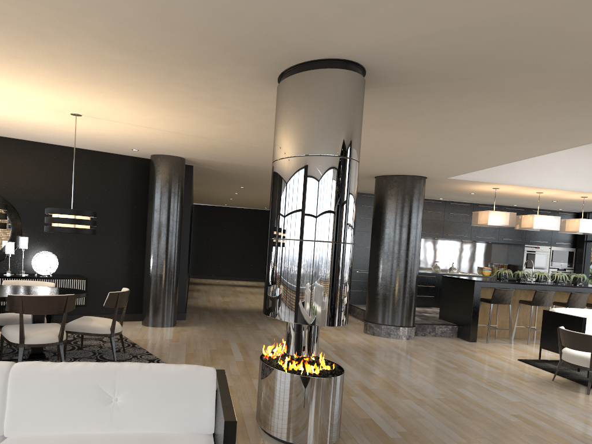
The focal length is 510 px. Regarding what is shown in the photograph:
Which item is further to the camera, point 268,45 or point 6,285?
point 6,285

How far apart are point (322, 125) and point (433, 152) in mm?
3367

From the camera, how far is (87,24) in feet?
10.9

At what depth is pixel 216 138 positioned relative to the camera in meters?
6.61

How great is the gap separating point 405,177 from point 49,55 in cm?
593

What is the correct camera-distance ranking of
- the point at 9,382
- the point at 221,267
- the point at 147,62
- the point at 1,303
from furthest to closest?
1. the point at 221,267
2. the point at 1,303
3. the point at 147,62
4. the point at 9,382

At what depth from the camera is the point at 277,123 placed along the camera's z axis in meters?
3.99

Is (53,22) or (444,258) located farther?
(444,258)

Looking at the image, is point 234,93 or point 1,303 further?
point 1,303

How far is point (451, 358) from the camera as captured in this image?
23.3ft

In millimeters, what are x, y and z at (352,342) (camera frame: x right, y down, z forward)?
(896, 1884, 7925)

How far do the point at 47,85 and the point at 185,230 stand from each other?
4497mm

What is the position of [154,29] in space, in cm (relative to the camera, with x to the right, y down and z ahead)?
(-89, -120, 335)

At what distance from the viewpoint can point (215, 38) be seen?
135 inches

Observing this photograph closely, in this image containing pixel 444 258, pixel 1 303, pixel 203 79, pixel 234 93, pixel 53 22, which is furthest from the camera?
pixel 444 258

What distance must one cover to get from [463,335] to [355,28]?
7016mm

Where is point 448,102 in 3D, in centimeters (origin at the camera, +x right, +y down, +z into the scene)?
(129, -100, 445)

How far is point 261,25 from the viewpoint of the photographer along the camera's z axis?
3.18 m

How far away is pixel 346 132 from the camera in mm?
3620

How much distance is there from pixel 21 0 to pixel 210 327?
6.12 meters

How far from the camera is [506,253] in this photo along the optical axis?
13.0 metres

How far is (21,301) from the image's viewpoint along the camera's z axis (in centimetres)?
482

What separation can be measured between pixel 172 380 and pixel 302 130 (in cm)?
199
